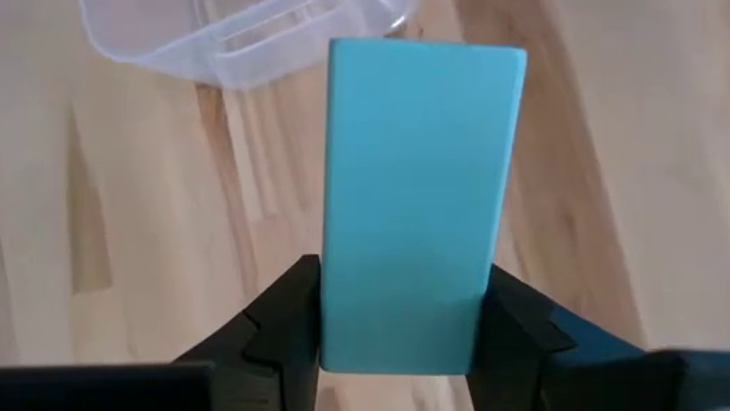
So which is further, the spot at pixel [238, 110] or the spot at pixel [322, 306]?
spot at pixel [238, 110]
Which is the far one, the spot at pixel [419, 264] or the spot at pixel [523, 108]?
spot at pixel [523, 108]
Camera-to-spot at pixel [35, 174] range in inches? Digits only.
11.0
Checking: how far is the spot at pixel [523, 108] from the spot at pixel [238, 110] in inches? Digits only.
5.9
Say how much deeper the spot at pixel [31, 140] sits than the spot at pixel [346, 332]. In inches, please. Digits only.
7.7
